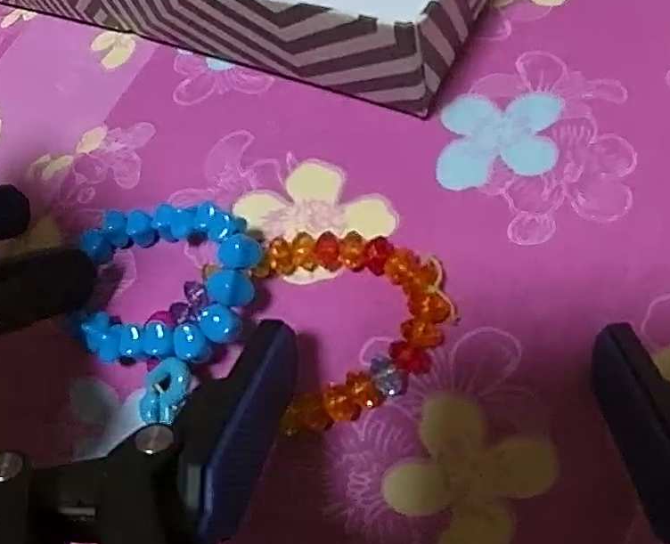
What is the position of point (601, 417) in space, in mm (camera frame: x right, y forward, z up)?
(59, 112, -35)

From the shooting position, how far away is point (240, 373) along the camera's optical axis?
0.10m

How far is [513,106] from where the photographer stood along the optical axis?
5.93 inches

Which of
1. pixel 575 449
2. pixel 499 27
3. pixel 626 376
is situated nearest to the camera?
pixel 626 376

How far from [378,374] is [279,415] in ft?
0.09

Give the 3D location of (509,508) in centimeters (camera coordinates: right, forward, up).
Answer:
(3.6, 11.0, -5.5)

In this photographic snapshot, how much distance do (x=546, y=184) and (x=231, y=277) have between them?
0.09 metres

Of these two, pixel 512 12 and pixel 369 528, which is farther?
pixel 512 12

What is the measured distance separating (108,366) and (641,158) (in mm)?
164

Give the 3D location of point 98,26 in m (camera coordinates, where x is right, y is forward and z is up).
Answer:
(-0.115, 0.219, 0.107)

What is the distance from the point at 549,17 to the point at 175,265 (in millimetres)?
147

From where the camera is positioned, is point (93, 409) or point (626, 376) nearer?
point (626, 376)

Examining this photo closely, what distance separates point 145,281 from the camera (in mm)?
156

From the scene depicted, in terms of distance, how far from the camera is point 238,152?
16.7 centimetres

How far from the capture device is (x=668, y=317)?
0.12 metres

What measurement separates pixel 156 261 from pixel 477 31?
0.418 ft

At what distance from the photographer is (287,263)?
14.4cm

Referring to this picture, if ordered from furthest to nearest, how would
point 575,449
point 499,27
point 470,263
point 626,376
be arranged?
point 499,27 > point 470,263 > point 575,449 > point 626,376

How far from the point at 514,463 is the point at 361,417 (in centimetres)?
3.7

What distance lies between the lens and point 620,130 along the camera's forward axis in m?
0.14

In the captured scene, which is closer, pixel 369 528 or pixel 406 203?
pixel 369 528

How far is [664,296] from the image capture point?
118 mm

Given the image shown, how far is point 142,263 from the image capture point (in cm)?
15.9
